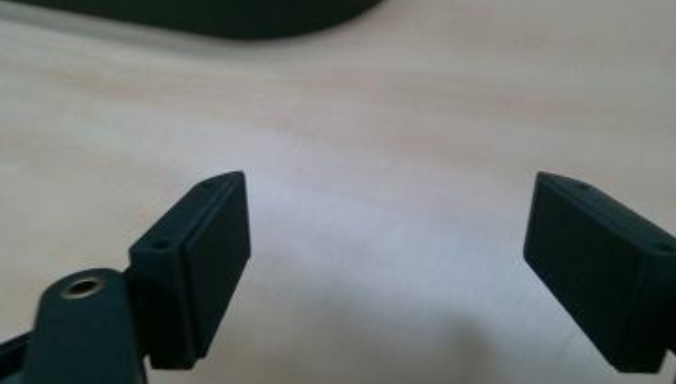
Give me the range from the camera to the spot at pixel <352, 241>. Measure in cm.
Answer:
Looks like 13.5 cm.
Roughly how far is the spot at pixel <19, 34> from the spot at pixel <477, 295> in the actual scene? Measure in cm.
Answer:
Looks like 24.2 cm.
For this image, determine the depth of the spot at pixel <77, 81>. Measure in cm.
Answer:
Somewhere near 18.3 cm.
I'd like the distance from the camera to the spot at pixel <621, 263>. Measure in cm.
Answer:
Somewhere near 7.0 cm.
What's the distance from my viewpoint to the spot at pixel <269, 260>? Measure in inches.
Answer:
The spot at pixel <269, 260> sits about 5.2 in away.
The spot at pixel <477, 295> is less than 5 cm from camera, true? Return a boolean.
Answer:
False
